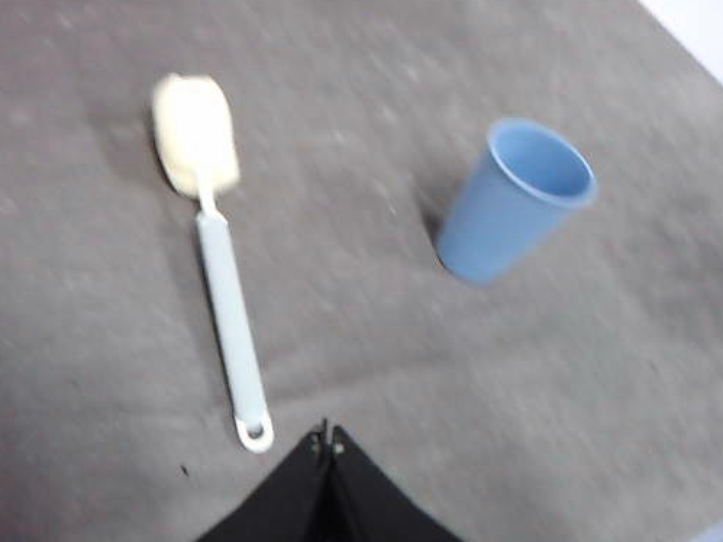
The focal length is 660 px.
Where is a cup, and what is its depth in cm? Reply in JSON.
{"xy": [512, 203], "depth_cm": 43.6}
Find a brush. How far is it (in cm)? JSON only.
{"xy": [222, 277], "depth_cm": 41.5}
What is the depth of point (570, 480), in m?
0.45
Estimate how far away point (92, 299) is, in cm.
40.1
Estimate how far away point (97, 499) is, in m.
0.34
